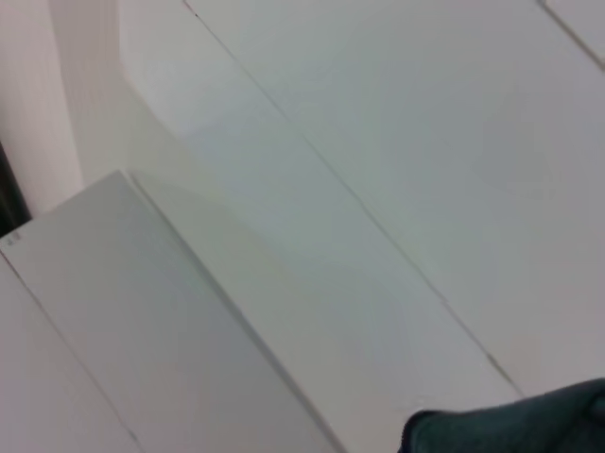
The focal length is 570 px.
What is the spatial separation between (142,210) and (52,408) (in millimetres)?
552

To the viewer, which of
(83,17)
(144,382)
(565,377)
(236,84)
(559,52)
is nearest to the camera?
(559,52)

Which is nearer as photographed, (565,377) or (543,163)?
(543,163)

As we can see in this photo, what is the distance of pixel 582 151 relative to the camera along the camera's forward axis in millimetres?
491

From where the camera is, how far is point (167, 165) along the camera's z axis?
1325 mm

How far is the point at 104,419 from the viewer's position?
1433 mm

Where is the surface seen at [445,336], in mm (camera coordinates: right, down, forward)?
(192, 152, 810)

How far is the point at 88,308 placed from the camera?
1.510 m

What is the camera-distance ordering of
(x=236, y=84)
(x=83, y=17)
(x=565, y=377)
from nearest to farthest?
(x=565, y=377) < (x=236, y=84) < (x=83, y=17)

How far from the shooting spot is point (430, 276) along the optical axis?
0.760 m

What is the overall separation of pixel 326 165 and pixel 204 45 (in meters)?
0.275

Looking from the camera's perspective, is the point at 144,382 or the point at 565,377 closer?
the point at 565,377

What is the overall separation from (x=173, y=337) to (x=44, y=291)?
355mm

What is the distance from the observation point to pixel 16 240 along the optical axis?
1.540m

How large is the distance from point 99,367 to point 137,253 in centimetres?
31.1

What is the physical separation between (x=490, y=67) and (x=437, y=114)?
0.088 metres

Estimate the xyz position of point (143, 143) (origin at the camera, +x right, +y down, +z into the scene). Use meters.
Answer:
(-0.396, -0.203, 1.372)

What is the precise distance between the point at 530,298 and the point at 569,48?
29.0 centimetres

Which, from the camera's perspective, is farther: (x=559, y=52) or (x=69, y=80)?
(x=69, y=80)

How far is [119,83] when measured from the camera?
1.265 metres

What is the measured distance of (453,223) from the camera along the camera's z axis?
667mm

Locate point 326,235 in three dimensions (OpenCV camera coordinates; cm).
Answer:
(2.8, 1.1, 92.0)

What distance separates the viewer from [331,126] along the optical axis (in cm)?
74.6
